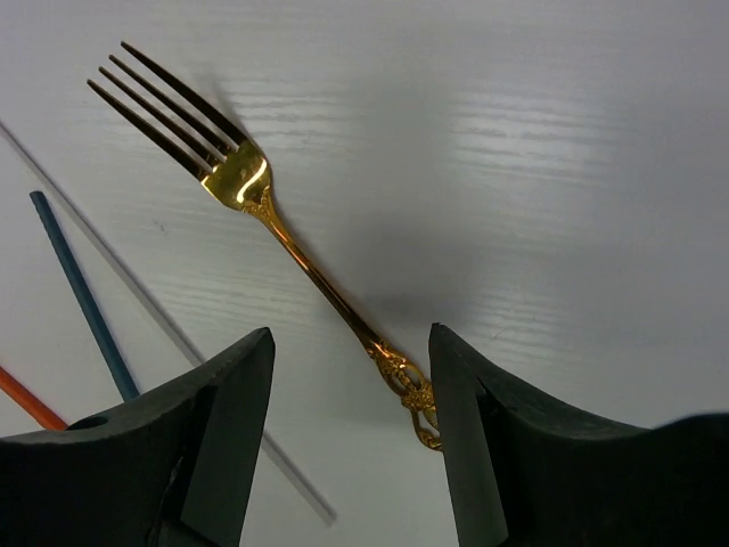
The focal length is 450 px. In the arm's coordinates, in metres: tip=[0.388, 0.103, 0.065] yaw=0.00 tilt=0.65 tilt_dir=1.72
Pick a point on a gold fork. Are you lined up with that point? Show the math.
Gold fork: at (299, 260)
Going straight down, the gripper lands at: (364, 301)
Offset right in the image ~ -0.026 m
Offset up in the image ~ 0.018 m
Image right, in the arm's axes = (cos(yaw), sin(yaw)) = (cos(0.00), sin(0.00)) = (1.000, 0.000)
Image up, in the arm's axes = (-sin(yaw), cos(yaw)) = (0.000, 1.000)
Move = offset right * image right + offset up * image up = -0.026 * (1.000, 0.000) + 0.018 * (0.000, 1.000) = (-0.026, 0.018) m
Goal = tip + move = (0.388, 0.103) + (-0.026, 0.018) = (0.362, 0.121) m
Length of the move = sqrt((-0.026)**2 + 0.018**2) = 0.032 m
Lined up (within 0.02 m)? 0.032 >= 0.02, so no
